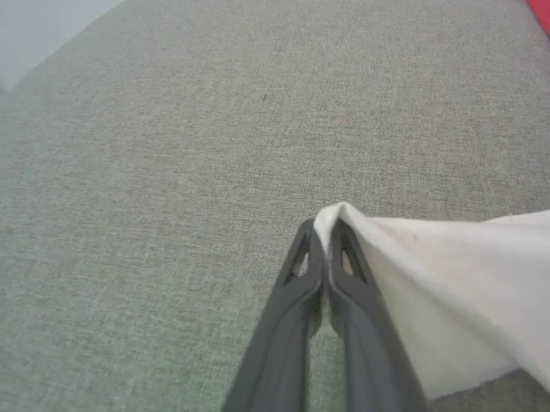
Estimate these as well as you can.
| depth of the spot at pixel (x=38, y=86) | 10.3 in. |
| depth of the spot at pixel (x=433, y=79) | 7.2 in. |
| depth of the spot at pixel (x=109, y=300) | 5.7 in. |
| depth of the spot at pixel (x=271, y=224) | 5.8 in. |
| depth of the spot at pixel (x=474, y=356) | 3.9 in. |
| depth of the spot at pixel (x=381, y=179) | 5.8 in. |
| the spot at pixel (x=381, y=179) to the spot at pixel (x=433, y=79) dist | 3.2 in. |
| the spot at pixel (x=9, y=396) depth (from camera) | 5.2 in. |
